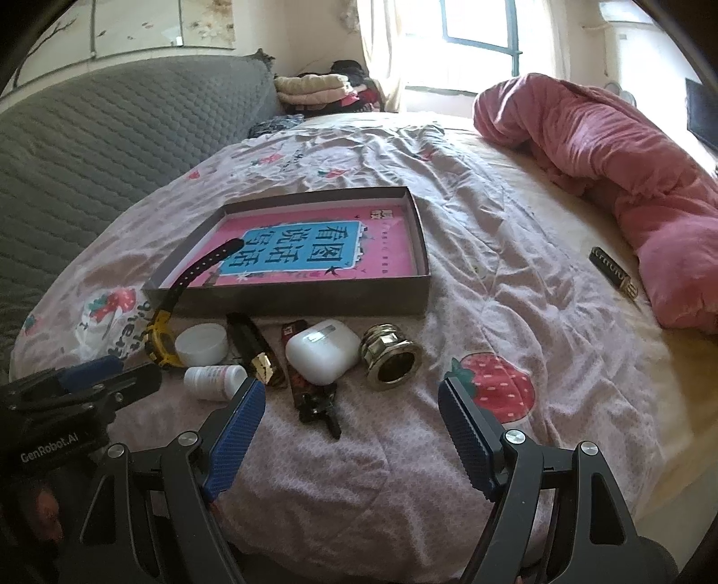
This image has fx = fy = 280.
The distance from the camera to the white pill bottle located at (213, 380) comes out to 17.5 centimeters.
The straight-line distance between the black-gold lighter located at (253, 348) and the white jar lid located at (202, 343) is 5.6 centimeters.
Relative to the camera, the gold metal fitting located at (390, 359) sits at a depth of 19.1 centimeters.
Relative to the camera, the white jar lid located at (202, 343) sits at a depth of 21.8 centimeters.
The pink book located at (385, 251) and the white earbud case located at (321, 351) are 15.2 centimeters apart.
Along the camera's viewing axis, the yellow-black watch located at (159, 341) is 20.4 centimeters out.
